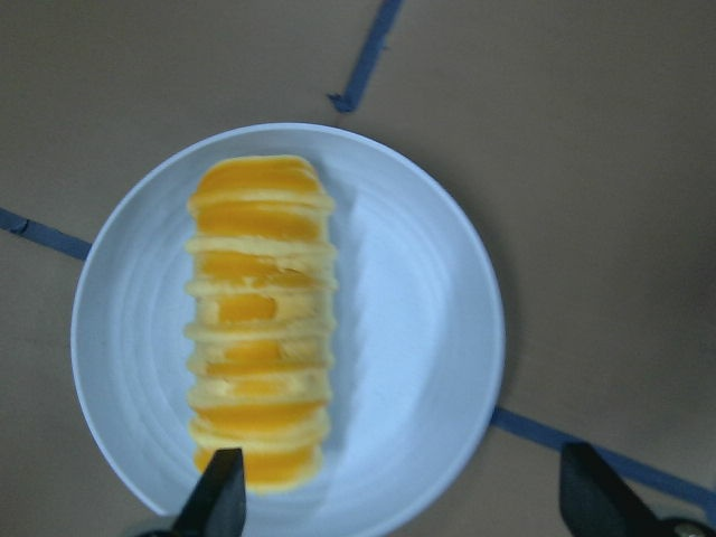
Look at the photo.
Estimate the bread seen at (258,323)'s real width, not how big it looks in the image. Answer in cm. ~6.3 centimetres.
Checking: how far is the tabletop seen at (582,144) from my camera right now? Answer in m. ~0.251 metres.
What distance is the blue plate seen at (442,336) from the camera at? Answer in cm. ~25.0 centimetres.
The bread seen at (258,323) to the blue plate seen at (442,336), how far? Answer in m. ~0.089 metres.
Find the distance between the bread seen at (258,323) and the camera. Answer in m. ~0.214 metres.
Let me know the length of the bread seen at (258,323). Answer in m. ~0.144 metres.
